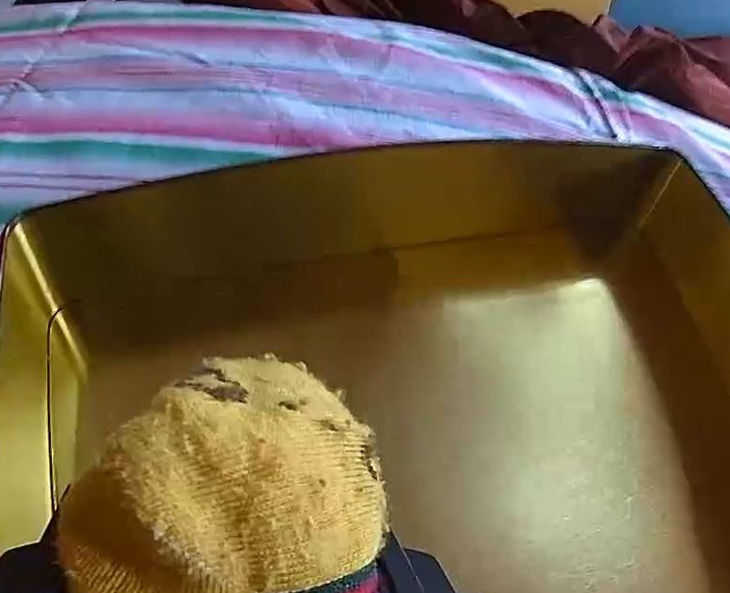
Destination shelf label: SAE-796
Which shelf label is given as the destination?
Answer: SAE-796
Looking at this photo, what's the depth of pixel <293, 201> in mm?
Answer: 195 millimeters
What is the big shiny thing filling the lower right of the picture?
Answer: A gold-coloured box or tray
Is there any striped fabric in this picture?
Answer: Yes, there is.
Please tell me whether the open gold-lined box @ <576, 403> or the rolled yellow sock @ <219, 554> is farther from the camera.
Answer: the open gold-lined box
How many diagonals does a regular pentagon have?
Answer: A regular pentagon has five diagonals.
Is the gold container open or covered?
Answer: It is open at the top, with no lid on it.
